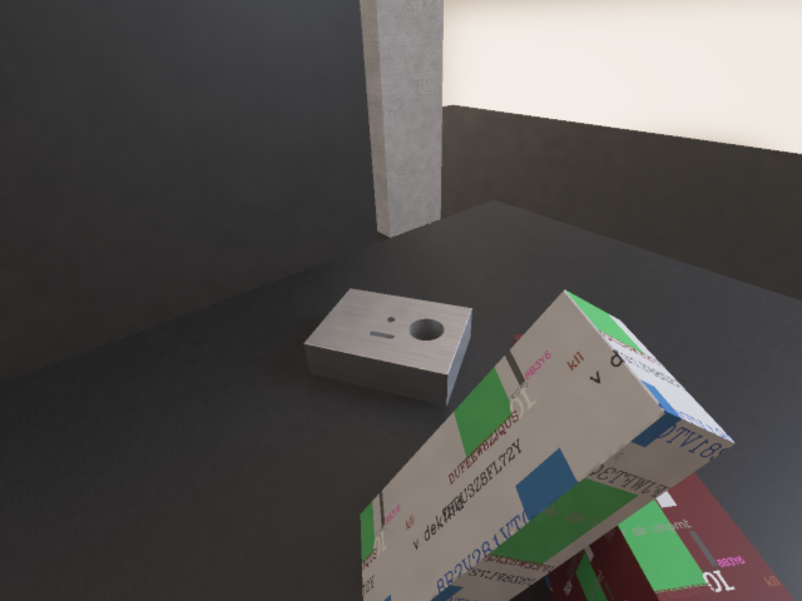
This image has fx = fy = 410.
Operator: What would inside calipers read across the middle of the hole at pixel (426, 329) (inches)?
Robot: 1.1 in.
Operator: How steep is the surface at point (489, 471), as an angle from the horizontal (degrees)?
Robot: 56 degrees.
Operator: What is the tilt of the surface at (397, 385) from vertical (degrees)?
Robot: 0 degrees.
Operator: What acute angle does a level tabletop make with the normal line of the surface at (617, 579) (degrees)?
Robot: 0 degrees.
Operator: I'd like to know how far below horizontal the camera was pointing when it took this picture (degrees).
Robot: 34 degrees.
